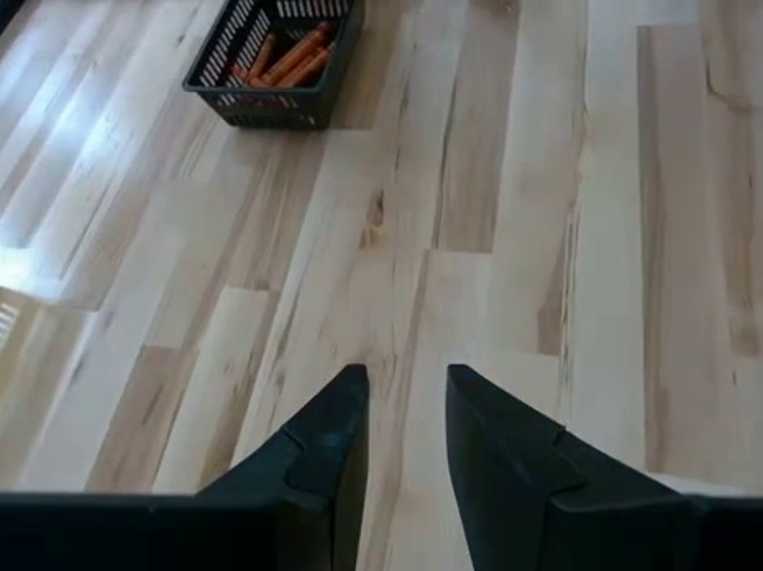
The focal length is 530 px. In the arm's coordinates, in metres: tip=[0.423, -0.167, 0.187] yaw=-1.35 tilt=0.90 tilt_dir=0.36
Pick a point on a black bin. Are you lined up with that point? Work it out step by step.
Black bin: pixel (251, 107)
Going straight down, the gripper lands at: (449, 526)
Error right in the picture ≈ -0.121 m
Error up in the picture ≈ 0.291 m
Picture right, in the arm's axes = (cos(yaw), sin(yaw)) = (cos(-1.35), sin(-1.35)) = (0.219, -0.976)
Picture up, in the arm's axes = (-sin(yaw), cos(yaw)) = (0.976, 0.219)
Move = error right × picture right + error up × picture up = -0.121 × (0.219, -0.976) + 0.291 × (0.976, 0.219) = (0.258, 0.182) m
Goal = tip + move = (0.423, -0.167) + (0.258, 0.182) = (0.681, 0.015) m
Distance to move = √(0.258² + 0.182²) = 0.316 m
Lined up (within 0.02 m)? 0.316 ≥ 0.02, so no
